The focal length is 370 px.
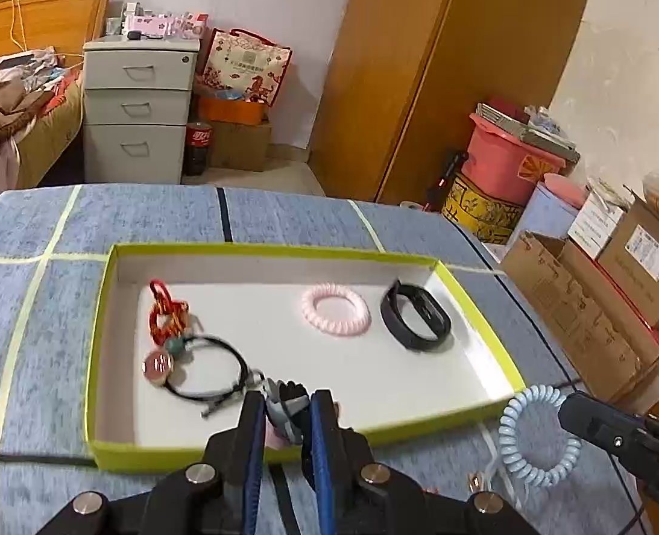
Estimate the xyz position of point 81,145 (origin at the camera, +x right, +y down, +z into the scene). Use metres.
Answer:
(-0.897, -0.485, 1.104)

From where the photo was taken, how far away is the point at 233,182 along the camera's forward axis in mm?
1485

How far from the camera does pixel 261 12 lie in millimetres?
1349

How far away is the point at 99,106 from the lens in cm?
99.2

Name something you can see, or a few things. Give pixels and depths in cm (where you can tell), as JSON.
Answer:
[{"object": "green bead", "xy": [175, 346], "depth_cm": 19.7}, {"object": "red-and-gold knotted ornament", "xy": [164, 314], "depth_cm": 21.2}, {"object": "black fitness band", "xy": [415, 317]}, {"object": "pink coil hair tie", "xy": [336, 309]}]

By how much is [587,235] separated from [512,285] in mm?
616

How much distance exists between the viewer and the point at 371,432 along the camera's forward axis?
0.175 m

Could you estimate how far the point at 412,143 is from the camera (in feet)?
3.539

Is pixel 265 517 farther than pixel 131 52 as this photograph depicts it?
No

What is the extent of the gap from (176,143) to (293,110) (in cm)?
69.5

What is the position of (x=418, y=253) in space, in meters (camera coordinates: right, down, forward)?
(0.096, -0.016, 0.396)

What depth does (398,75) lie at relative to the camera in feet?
3.392

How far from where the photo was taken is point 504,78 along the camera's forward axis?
98.3 centimetres

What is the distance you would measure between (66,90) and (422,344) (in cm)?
131.3

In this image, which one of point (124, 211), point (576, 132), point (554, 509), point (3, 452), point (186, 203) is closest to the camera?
point (3, 452)

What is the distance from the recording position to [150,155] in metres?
1.186

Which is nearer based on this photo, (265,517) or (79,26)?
(265,517)

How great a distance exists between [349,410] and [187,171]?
1.431m
